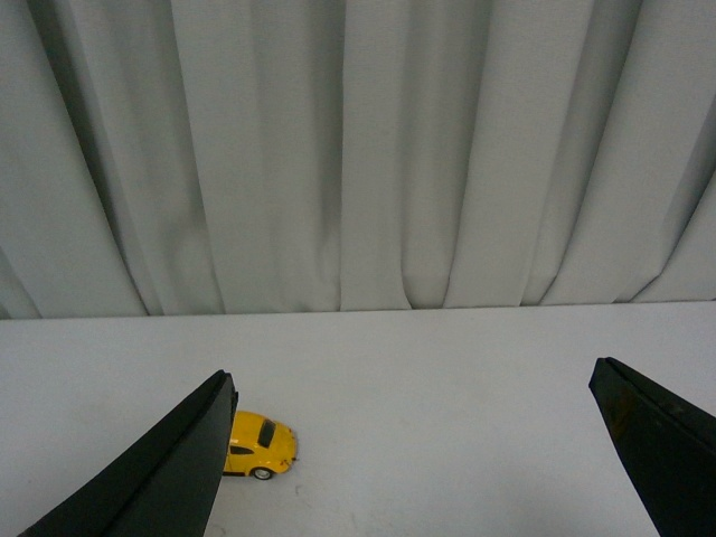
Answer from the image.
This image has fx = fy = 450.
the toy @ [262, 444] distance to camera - 0.337 m
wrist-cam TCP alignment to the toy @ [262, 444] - Left by 0.081 m, down by 0.212 m
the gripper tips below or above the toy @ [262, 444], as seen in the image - Above
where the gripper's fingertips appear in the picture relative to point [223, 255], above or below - Below
